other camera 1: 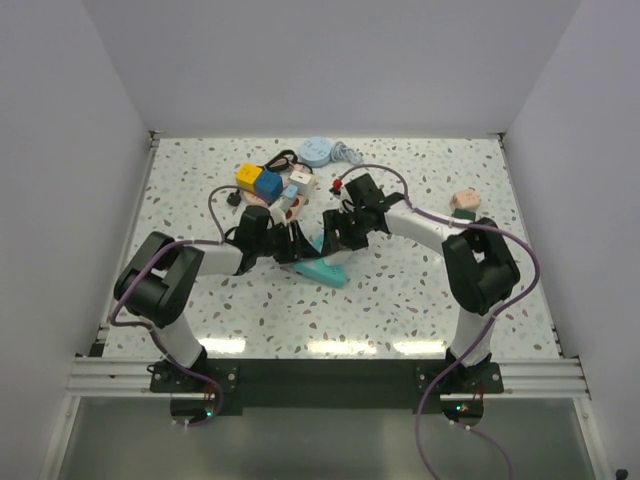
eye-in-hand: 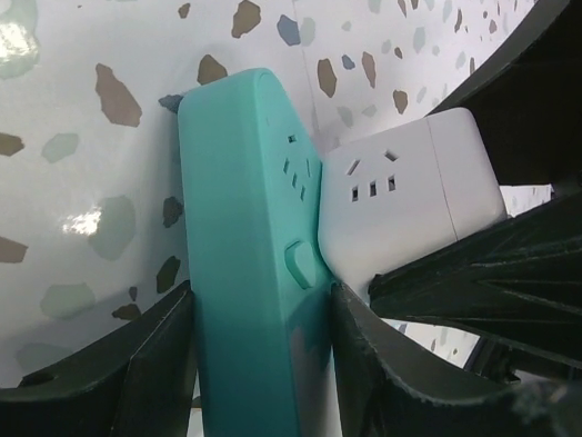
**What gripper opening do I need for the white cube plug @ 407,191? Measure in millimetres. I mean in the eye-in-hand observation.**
57 millimeters.

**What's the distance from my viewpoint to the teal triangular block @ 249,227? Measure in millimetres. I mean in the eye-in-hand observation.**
123 millimeters.

